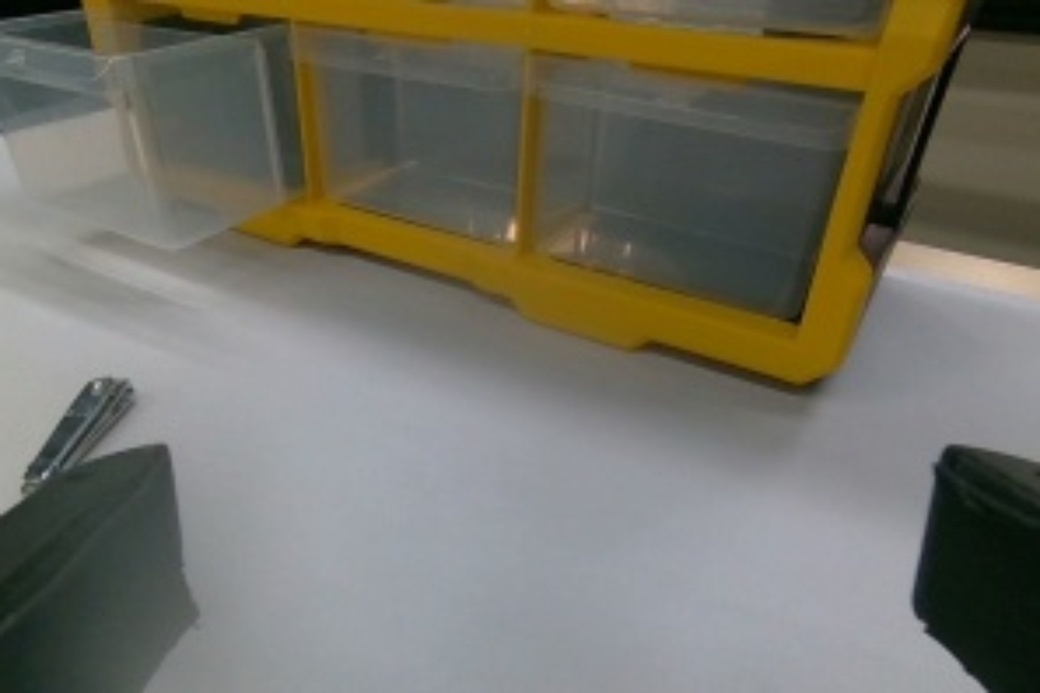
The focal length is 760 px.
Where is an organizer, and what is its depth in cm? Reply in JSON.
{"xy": [635, 162], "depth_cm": 28.6}
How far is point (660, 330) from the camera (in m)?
0.29
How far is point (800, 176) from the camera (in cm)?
25.5
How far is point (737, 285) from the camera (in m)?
0.29
